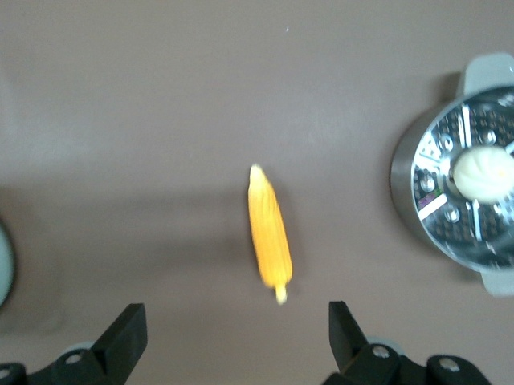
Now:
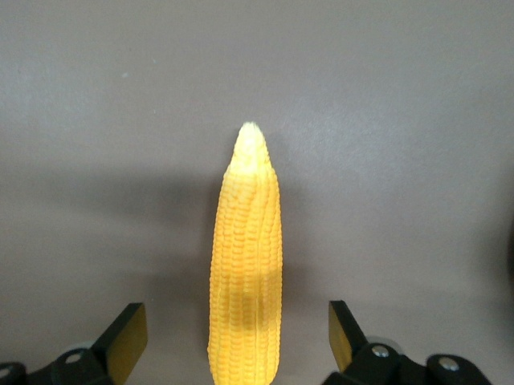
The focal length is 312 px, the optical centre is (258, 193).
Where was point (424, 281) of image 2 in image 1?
[355, 216]
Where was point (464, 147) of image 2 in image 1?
[357, 149]
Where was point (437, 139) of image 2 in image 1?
[343, 148]
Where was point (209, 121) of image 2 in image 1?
[237, 165]
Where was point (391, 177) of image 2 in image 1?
[327, 171]
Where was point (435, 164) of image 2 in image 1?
[346, 160]
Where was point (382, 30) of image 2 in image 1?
[306, 105]
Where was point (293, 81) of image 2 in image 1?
[271, 138]
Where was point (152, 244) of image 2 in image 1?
[224, 227]
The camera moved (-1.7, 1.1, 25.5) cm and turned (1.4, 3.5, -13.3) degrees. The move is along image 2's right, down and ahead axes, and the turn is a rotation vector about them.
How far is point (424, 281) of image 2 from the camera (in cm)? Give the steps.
Match in image 1: (355, 216)
Lens distortion: small
Without the rotation = (355, 216) rotated by (-1.4, -3.5, 13.3) degrees = (326, 242)
Parallax in x = 326 - 424 = -98 px
Pixels from centre = 326 - 258 = 68 px
Depth = (focal length · move right - pixels from centre · move ahead) / parallax = (312 · (-1.7) - 68 · 25.5) / (-98) = (-530.4 - 1734) / (-98) = -2264.4 / (-98) = 23.1 cm
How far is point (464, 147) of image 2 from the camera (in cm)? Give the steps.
Match in image 1: (357, 149)
Lens distortion: small
Without the rotation = (357, 149) rotated by (-1.4, -3.5, 13.3) degrees = (343, 179)
Parallax in x = 343 - 464 = -121 px
Pixels from centre = 343 - 258 = 85 px
Depth = (focal length · move right - pixels from centre · move ahead) / parallax = (312 · (-1.7) - 85 · 25.5) / (-121) = (-530.4 - 2167.5) / (-121) = -2697.9 / (-121) = 22.3 cm
